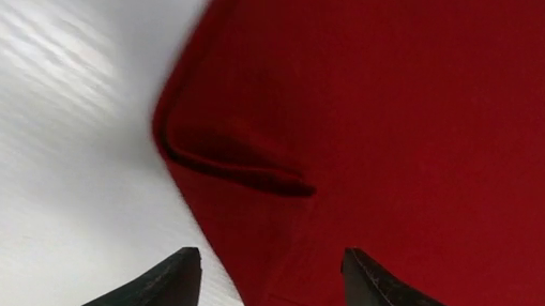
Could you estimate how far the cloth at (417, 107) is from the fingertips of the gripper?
0.092 m in a straight line.
